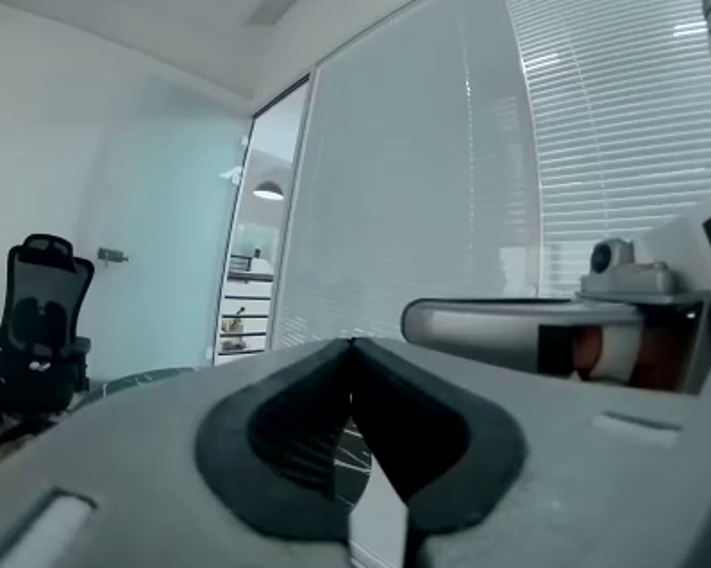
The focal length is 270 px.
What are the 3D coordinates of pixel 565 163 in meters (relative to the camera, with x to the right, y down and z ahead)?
(0.533, -0.268, 0.526)

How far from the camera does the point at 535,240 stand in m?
0.60

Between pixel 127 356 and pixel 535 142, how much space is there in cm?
254.5

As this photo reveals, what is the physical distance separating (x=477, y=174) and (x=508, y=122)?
180 millimetres

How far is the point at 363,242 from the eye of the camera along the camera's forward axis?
39.45 inches

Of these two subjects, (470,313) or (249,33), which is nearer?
(470,313)

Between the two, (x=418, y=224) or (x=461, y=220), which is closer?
(x=461, y=220)

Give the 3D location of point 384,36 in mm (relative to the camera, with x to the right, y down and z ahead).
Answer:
(157, -1178, 938)

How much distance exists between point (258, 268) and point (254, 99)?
5.764ft

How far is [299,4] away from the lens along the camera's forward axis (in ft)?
5.55

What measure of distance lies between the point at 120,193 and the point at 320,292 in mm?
1638

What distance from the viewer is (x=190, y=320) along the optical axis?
1.95 m

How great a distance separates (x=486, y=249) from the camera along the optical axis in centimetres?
68.4

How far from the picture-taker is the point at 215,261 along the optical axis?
2.04m

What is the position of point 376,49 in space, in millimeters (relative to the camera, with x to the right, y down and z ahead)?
(111, -1126, 978)

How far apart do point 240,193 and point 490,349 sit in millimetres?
2379

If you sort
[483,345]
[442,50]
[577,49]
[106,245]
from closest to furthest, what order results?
[483,345]
[577,49]
[442,50]
[106,245]

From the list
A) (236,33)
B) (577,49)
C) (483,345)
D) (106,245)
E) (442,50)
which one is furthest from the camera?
(236,33)

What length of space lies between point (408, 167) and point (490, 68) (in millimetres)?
439

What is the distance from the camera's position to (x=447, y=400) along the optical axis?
0.08 meters

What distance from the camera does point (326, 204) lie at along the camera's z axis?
1.17 m

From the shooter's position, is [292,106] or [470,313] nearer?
[470,313]

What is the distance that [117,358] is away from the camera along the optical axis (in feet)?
5.21
